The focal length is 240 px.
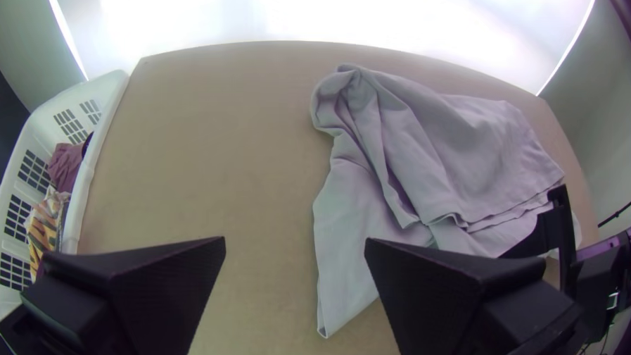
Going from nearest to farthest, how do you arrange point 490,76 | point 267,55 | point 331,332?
1. point 331,332
2. point 267,55
3. point 490,76

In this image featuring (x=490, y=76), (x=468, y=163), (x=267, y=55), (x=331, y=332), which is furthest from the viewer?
(x=490, y=76)

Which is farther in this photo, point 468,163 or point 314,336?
point 468,163

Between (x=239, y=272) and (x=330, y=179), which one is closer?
(x=239, y=272)

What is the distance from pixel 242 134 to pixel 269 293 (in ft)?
0.612

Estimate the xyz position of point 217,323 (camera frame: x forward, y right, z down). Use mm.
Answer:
(182, -89, 136)

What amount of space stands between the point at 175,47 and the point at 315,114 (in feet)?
1.096

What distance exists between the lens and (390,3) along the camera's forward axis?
35.9 centimetres

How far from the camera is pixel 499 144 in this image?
1.020 ft

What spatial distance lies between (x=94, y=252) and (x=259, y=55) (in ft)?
1.258

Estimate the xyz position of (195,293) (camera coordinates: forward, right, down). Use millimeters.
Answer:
(73, -42, 42)

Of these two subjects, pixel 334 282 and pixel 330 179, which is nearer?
pixel 334 282

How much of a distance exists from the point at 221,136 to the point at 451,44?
1.748ft

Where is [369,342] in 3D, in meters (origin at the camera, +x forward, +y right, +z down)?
(0.191, 0.056, 0.158)

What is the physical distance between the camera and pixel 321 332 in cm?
19.1

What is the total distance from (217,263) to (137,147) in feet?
0.875

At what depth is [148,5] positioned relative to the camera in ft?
0.914

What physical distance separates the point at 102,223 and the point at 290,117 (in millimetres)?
279

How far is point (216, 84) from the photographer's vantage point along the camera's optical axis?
32.4cm

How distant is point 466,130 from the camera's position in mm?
298

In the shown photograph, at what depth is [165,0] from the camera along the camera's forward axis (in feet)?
0.927

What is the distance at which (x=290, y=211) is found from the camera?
246 millimetres

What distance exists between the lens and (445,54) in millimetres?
463
